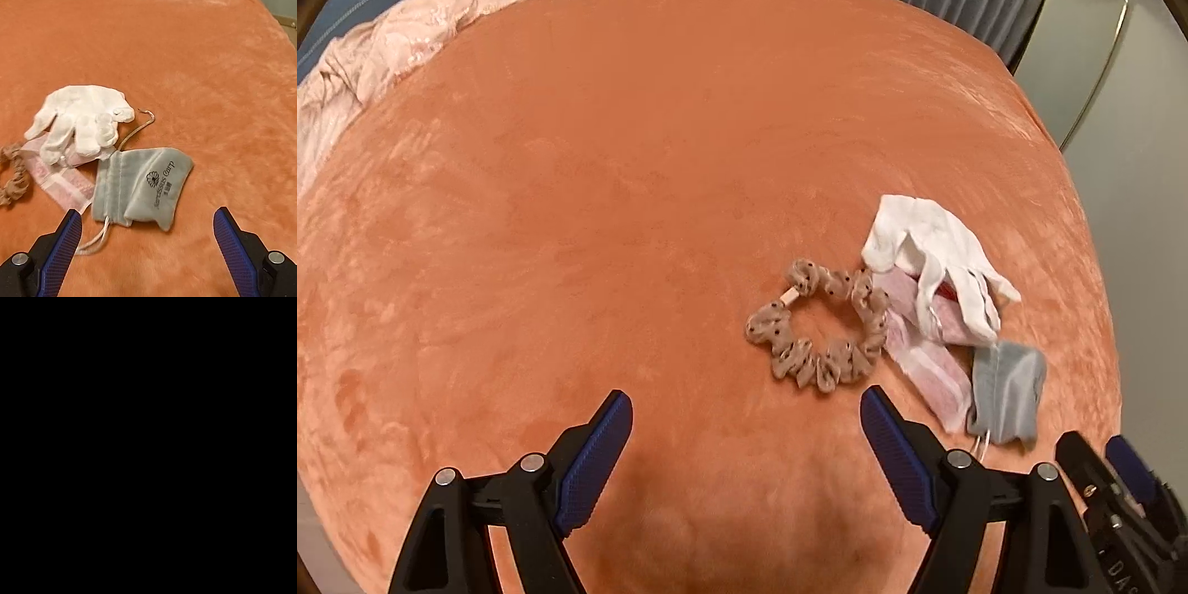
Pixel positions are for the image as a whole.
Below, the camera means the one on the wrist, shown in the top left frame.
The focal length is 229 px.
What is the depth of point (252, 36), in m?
0.343
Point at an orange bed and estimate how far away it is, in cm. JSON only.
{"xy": [183, 37], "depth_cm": 34.1}
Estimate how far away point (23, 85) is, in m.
0.309
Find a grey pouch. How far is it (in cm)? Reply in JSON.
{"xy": [143, 188], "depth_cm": 18.4}
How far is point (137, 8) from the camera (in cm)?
42.4
